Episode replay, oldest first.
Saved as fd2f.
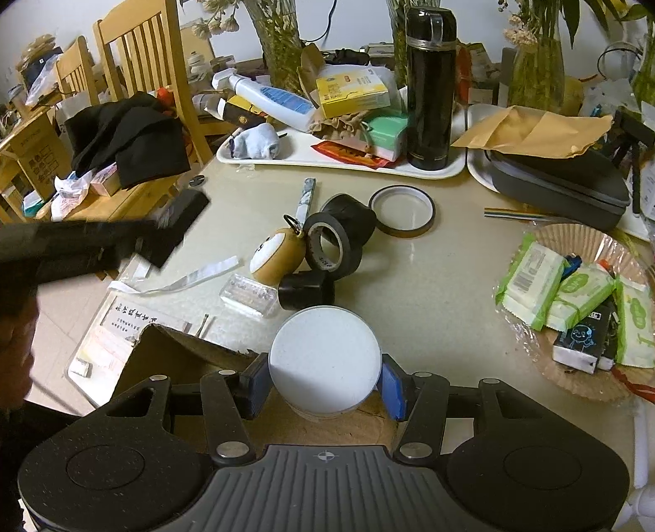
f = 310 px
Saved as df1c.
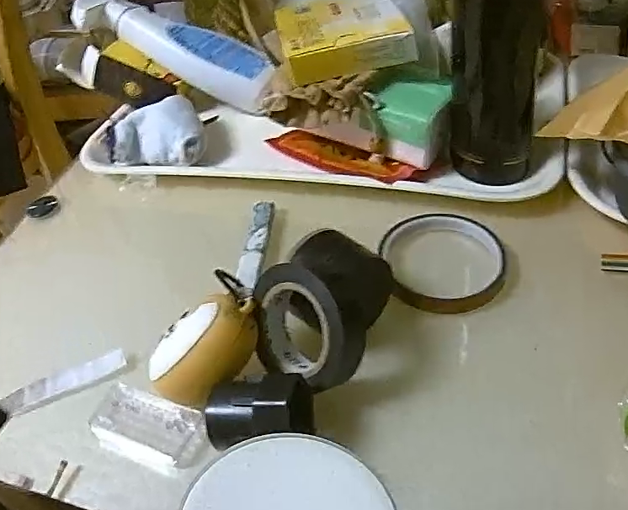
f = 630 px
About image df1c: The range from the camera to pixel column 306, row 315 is 36.0cm.
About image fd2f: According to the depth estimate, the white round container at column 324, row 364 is 12.5cm from the camera.
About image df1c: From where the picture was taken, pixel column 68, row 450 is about 34.3cm away.
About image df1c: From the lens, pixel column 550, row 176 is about 45.1cm away.
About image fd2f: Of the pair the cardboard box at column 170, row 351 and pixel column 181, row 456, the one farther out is the cardboard box at column 170, row 351.
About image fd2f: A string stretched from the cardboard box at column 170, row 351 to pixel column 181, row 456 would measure 26.7cm.
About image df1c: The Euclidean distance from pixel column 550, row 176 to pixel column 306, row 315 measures 22.5cm.
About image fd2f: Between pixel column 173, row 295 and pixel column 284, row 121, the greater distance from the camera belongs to pixel column 284, row 121.
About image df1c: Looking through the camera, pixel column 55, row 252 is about 49.4cm away.
